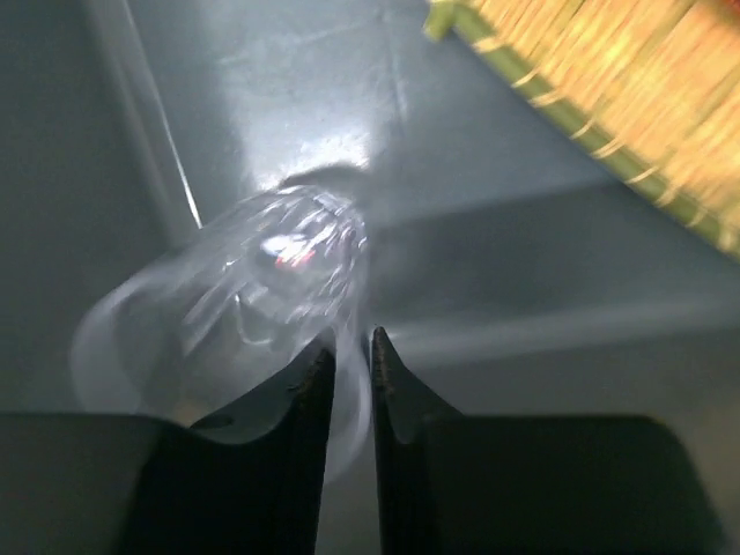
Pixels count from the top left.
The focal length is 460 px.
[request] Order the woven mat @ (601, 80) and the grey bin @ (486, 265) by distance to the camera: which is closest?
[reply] the woven mat
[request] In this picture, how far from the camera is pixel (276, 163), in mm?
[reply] 215 millimeters
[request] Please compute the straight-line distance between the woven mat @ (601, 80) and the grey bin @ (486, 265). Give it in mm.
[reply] 90 millimeters
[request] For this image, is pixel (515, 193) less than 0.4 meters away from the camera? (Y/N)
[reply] Y
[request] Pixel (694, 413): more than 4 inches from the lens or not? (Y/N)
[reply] Y
